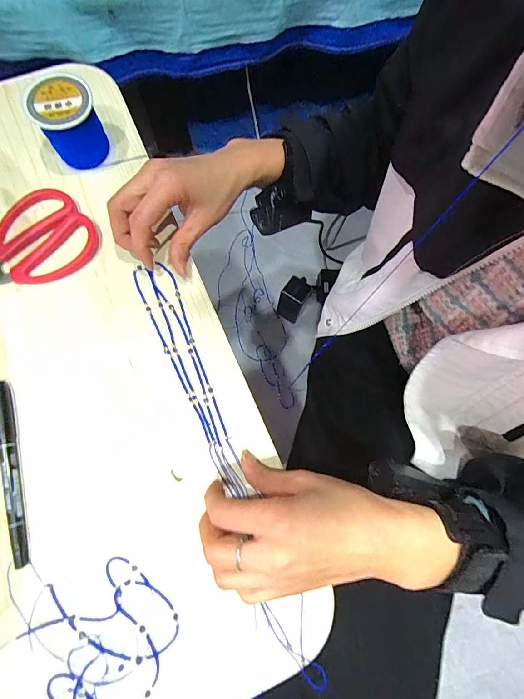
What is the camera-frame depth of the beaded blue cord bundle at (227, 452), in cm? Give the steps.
Edges: (149, 270), (317, 691)
Physical span across the view: about 37.0 cm
Span in pixels = sqrt((317 - 149)^2 + (691 - 270)^2) = 453 px
Focal length: about 350 px
Distance = focal length * physical span / span in pixels = 350 * 37.0 / 453 = 28.6 cm
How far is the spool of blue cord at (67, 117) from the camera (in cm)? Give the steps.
Edges: (41, 79), (104, 163)
Physical span across the view: about 9.4 cm
Span in pixels = sqrt((104 - 41)^2 + (163 - 79)^2) = 105 px
Distance = focal length * physical span / span in pixels = 350 * 9.4 / 105 = 31.3 cm
